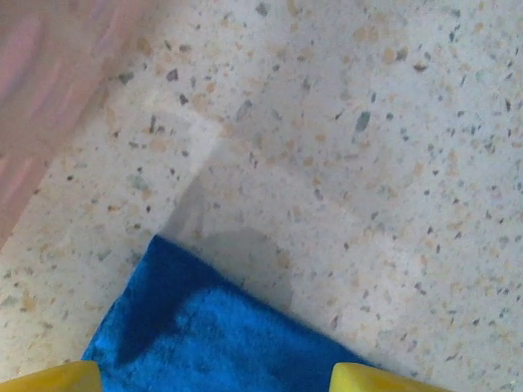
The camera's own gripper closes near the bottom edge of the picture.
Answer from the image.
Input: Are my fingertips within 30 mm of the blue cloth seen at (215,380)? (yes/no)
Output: yes
